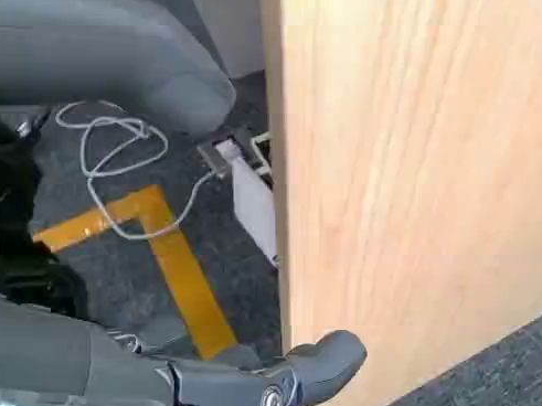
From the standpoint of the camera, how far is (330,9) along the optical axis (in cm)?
17.4

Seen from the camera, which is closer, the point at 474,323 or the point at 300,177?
the point at 300,177

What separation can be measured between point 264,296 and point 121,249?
0.921 feet

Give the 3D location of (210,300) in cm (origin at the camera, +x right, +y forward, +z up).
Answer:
(-10.3, 79.3, -16.5)

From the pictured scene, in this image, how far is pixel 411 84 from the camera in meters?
0.222

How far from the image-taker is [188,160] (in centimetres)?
101.8

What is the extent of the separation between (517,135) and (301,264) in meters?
0.154

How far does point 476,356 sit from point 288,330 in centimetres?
47.7

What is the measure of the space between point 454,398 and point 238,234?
44.0 centimetres

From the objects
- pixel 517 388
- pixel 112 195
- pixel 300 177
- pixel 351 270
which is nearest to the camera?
pixel 300 177

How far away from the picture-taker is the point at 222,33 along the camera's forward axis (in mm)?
1217

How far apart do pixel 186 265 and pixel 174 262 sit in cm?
2.2

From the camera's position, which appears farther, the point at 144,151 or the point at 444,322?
the point at 144,151

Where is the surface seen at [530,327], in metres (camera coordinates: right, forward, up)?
(0.390, 0.739, -0.188)

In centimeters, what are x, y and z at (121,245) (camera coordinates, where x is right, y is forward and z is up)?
(-27.7, 86.8, -7.9)

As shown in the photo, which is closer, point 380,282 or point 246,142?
point 380,282

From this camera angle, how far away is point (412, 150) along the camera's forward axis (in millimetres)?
259

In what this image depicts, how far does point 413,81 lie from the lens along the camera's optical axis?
0.221m

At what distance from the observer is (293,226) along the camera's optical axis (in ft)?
0.836

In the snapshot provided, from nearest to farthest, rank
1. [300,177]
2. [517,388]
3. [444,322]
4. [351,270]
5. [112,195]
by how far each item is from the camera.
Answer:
[300,177] < [351,270] < [444,322] < [517,388] < [112,195]

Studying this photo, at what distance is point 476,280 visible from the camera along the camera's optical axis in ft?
1.525

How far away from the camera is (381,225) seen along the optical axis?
0.299m

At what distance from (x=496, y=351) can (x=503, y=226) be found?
1.309 ft
